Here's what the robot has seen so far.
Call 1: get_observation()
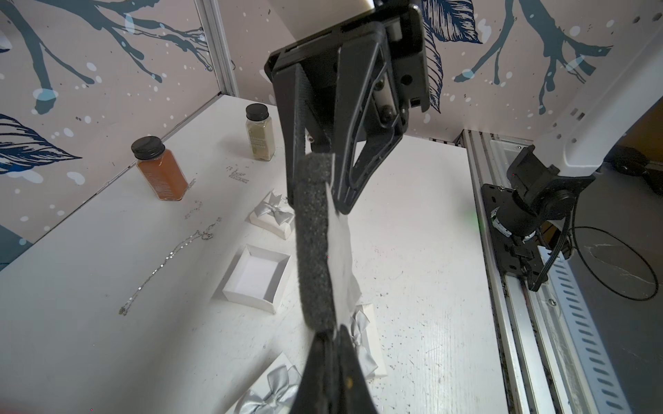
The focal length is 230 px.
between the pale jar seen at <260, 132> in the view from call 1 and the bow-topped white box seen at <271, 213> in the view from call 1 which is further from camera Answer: The pale jar
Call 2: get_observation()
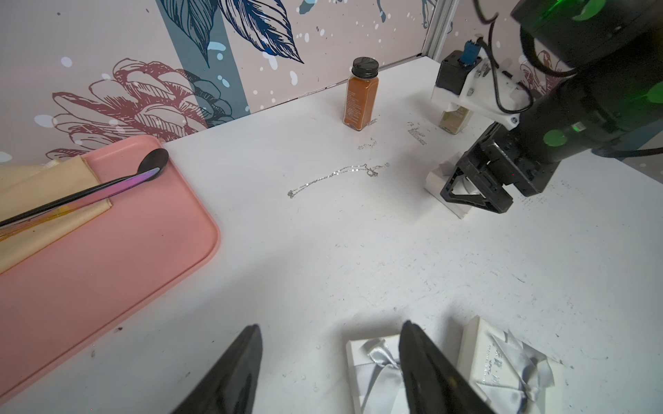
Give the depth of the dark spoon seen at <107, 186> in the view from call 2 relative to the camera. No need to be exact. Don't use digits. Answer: Three hundred twenty-one millimetres
